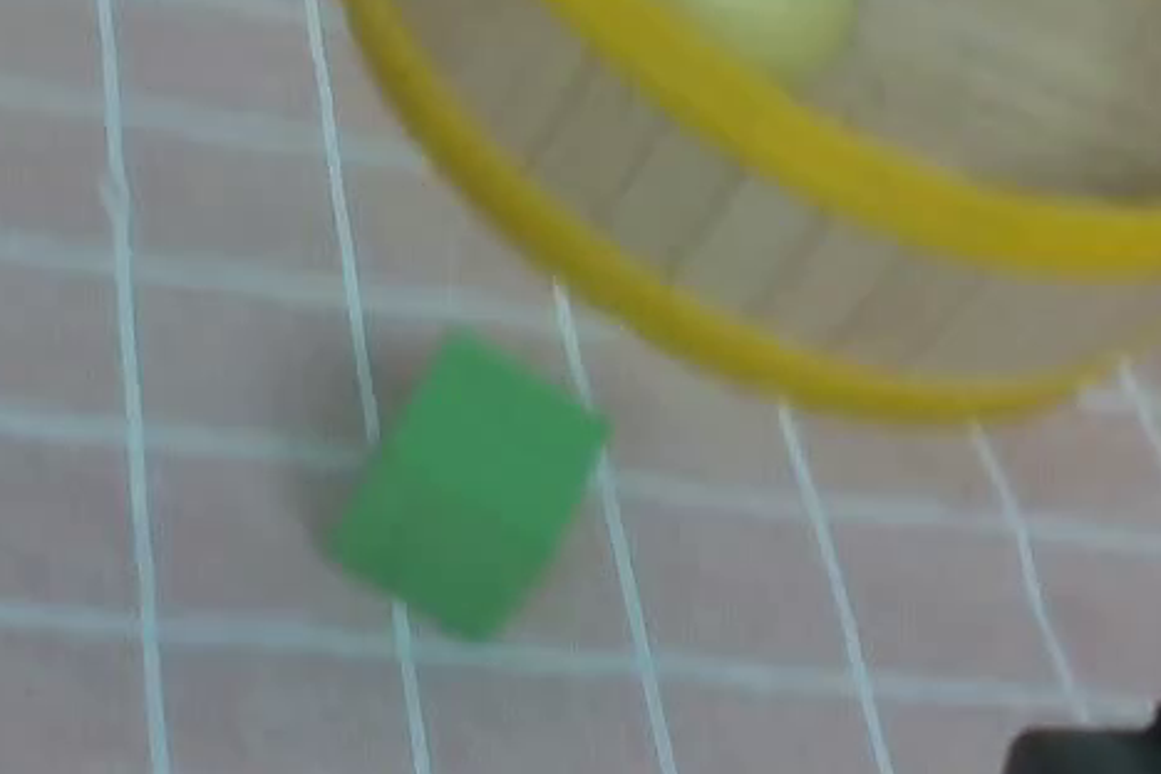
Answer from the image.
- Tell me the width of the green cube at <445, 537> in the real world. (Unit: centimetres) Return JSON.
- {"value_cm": 3.5}
